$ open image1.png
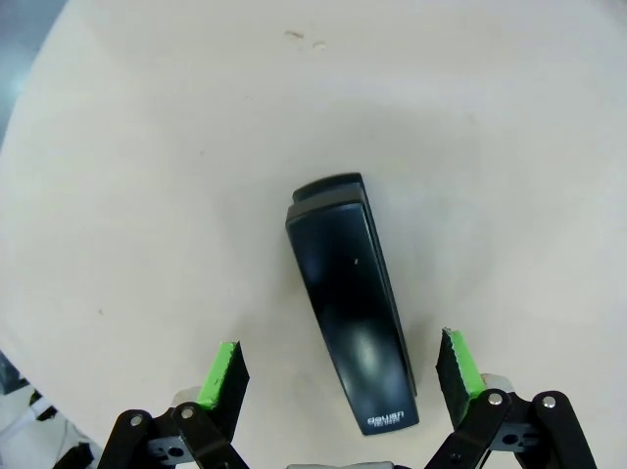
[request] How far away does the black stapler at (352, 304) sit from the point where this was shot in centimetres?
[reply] 12.2
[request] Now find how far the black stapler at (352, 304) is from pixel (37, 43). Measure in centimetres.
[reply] 26.5
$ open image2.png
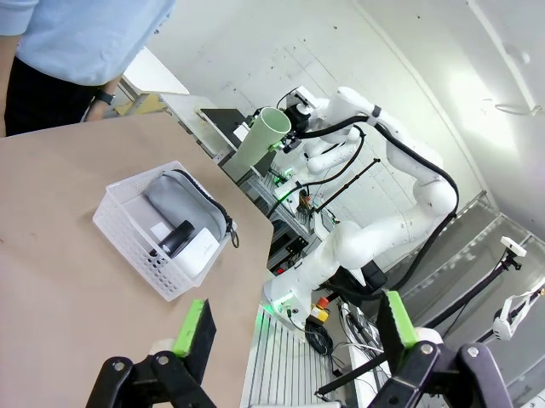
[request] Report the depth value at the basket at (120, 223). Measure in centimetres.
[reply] 44.2
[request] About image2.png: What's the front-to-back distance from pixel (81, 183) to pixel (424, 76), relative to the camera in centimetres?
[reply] 229.0
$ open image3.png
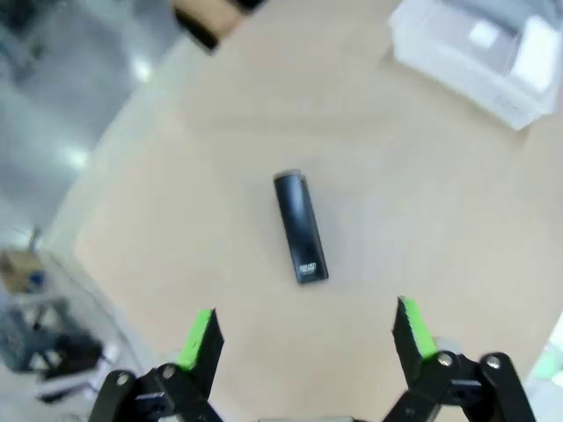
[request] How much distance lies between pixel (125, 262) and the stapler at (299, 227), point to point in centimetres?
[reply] 23.9
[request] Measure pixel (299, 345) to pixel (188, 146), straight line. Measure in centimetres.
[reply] 28.0
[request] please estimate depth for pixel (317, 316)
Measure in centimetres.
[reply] 32.6
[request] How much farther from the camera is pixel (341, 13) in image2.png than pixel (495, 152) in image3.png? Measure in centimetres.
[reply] 236.2
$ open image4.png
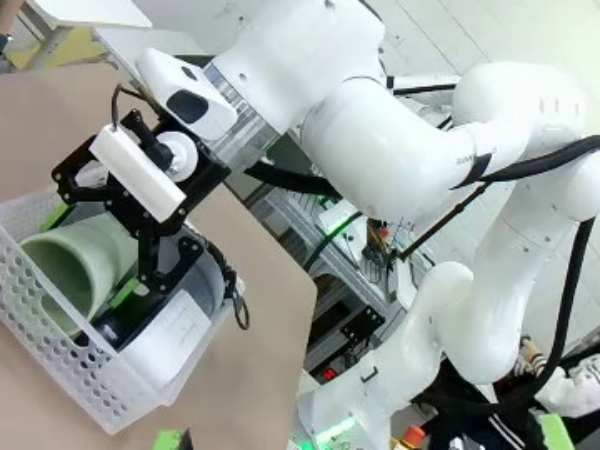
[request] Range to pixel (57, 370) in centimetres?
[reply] 47.4
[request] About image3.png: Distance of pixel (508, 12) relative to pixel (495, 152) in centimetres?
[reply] 23.7
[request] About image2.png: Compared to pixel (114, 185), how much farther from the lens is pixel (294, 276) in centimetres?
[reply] 55.2
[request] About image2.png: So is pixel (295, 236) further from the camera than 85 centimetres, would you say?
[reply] yes
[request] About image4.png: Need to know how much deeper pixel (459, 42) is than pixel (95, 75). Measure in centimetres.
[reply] 203.0
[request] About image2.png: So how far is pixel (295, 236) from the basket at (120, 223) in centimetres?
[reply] 172.3
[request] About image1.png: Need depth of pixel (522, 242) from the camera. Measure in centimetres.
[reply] 15.9
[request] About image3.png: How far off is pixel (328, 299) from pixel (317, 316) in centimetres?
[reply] 2.2
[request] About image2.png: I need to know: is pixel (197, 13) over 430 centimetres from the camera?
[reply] no
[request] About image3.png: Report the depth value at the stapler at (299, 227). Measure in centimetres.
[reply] 30.5
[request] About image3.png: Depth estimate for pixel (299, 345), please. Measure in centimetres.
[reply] 32.2
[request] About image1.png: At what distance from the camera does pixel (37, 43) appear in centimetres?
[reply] 16.4
